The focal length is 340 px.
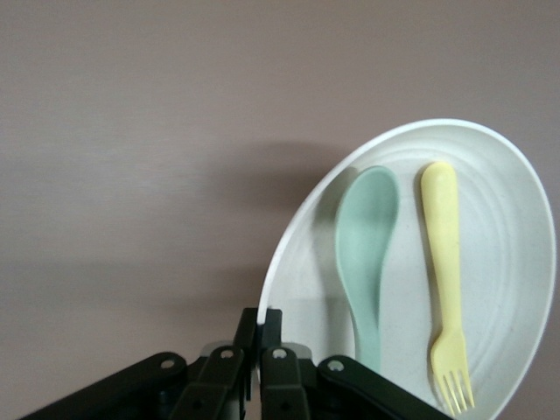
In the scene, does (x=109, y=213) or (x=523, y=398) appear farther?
(x=523, y=398)

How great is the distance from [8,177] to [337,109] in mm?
250

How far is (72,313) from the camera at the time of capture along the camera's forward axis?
258mm

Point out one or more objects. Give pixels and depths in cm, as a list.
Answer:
- plate (490, 227): 21.1 cm

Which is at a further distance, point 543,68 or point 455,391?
point 543,68

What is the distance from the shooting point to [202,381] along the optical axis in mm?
103

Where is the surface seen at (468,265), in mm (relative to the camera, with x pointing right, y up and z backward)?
(118, -33, -214)

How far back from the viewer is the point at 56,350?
0.259 metres

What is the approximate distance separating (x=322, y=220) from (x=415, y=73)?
0.561 ft

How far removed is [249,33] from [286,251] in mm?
179

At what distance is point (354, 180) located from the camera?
0.535 feet

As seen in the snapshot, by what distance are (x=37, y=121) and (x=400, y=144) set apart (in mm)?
251

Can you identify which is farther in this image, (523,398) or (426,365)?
(523,398)

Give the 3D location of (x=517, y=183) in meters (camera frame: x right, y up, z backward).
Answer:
(0.138, 0.018, -0.197)

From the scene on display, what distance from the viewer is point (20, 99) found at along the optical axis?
0.242 m

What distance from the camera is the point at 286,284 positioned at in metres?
0.171

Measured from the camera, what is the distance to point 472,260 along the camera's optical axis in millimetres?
214

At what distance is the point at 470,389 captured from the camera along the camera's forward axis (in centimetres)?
20.9
